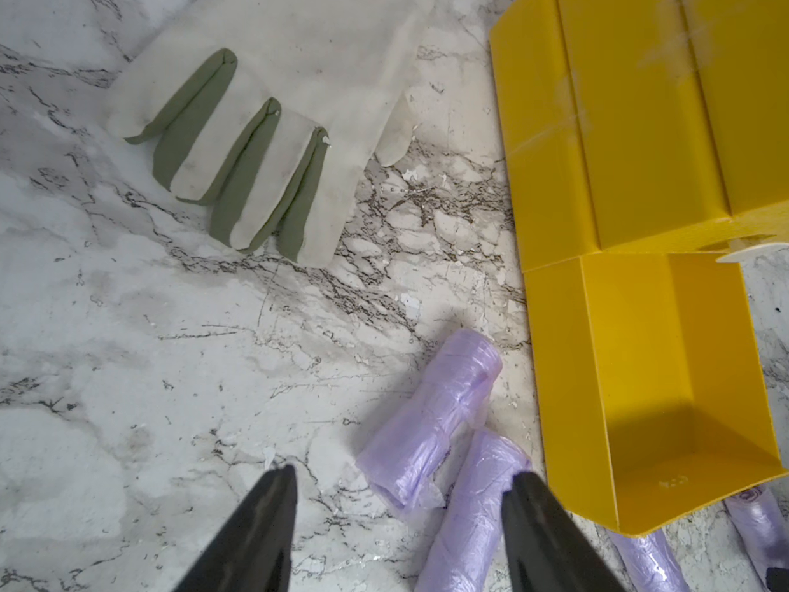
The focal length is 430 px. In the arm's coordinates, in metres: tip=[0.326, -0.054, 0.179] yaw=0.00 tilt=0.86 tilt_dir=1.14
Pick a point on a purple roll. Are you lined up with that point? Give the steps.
Purple roll: pixel (400, 458)
Where the gripper would land, going straight down: (267, 425)
Gap right in the image ≈ 0.067 m
Gap up in the image ≈ -0.016 m
Image right, in the arm's axes = (cos(yaw), sin(yaw)) = (cos(0.00), sin(0.00)) = (1.000, 0.000)
Image up, in the arm's axes = (-sin(yaw), cos(yaw)) = (0.000, 1.000)
Move = gap right * image right + gap up * image up = 0.067 * (1.000, 0.000) + (-0.016) * (0.000, 1.000) = (0.067, -0.016) m
Target = tip + move = (0.326, -0.054) + (0.067, -0.016) = (0.393, -0.070) m
Length of the move = sqrt(0.067^2 + (-0.016)^2) = 0.069 m
Lined up (within 0.02 m)? 0.069 >= 0.02, so no
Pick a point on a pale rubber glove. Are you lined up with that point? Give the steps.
Pale rubber glove: pixel (303, 32)
Where the gripper would land, going straight down: (267, 425)
Gap right in the image ≈ 0.003 m
Gap up in the image ≈ 0.238 m
Image right, in the arm's axes = (cos(yaw), sin(yaw)) = (cos(0.00), sin(0.00)) = (1.000, 0.000)
Image up, in the arm's axes = (-sin(yaw), cos(yaw)) = (0.000, 1.000)
Move = gap right * image right + gap up * image up = 0.003 * (1.000, 0.000) + 0.238 * (0.000, 1.000) = (0.003, 0.238) m
Target = tip + move = (0.326, -0.054) + (0.003, 0.238) = (0.329, 0.184) m
Length of the move = sqrt(0.003^2 + 0.238^2) = 0.238 m
Lined up (within 0.02 m)? 0.238 >= 0.02, so no
